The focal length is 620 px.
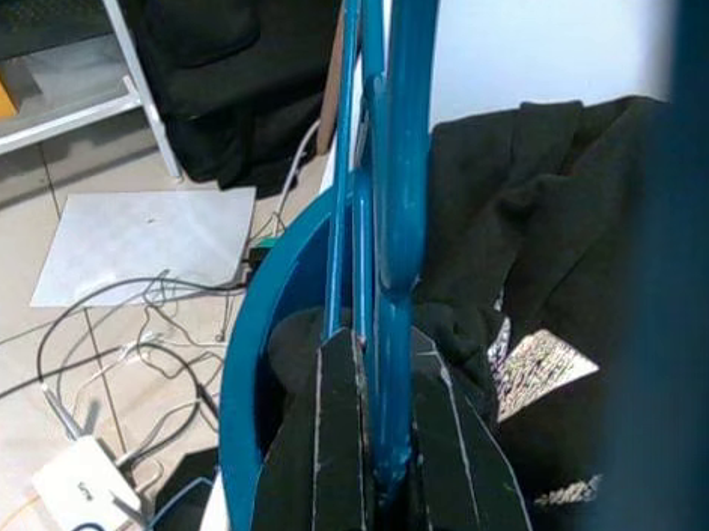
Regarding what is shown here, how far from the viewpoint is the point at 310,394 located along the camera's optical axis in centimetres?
8.0

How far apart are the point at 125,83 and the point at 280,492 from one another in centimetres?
110.2

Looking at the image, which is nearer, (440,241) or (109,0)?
(440,241)

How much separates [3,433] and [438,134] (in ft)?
2.872

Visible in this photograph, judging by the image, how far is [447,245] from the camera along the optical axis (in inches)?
11.67

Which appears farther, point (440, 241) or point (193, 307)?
point (193, 307)

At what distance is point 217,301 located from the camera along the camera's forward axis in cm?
101.9

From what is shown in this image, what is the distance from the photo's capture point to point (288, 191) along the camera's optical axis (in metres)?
1.163

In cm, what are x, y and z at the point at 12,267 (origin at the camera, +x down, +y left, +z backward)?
(0.3, 61.2, -107.3)

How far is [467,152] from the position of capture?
303 millimetres

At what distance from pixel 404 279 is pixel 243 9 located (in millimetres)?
993

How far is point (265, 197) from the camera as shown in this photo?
3.805 feet

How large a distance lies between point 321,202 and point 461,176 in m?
0.070

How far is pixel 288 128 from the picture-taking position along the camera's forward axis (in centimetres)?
112.5

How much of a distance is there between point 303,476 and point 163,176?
3.937 ft

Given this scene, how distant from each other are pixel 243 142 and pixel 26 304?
467 millimetres

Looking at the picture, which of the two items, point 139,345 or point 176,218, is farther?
point 176,218

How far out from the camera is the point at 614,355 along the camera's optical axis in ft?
0.849

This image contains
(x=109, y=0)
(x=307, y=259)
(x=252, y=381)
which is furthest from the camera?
(x=109, y=0)

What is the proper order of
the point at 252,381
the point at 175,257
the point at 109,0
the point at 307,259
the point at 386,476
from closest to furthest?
1. the point at 386,476
2. the point at 252,381
3. the point at 307,259
4. the point at 109,0
5. the point at 175,257

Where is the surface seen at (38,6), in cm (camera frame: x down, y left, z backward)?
(-41.9, 51.2, -97.4)

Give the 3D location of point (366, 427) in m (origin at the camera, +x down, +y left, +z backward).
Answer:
(0.020, -0.001, -0.074)

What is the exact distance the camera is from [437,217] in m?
0.301
